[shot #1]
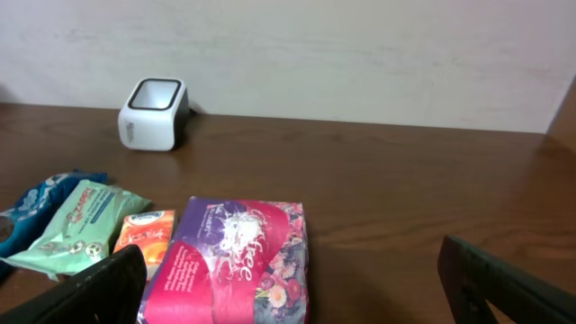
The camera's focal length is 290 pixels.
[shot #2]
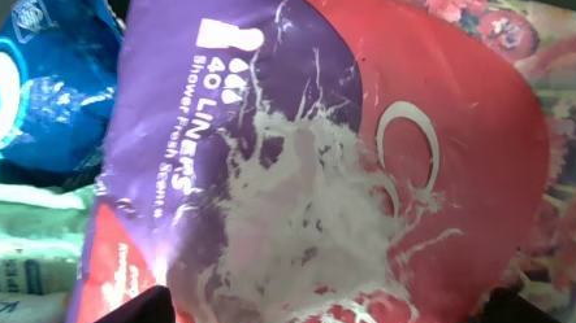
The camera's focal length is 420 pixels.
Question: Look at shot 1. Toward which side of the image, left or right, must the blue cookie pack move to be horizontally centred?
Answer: right

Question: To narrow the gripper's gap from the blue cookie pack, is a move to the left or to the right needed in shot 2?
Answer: left

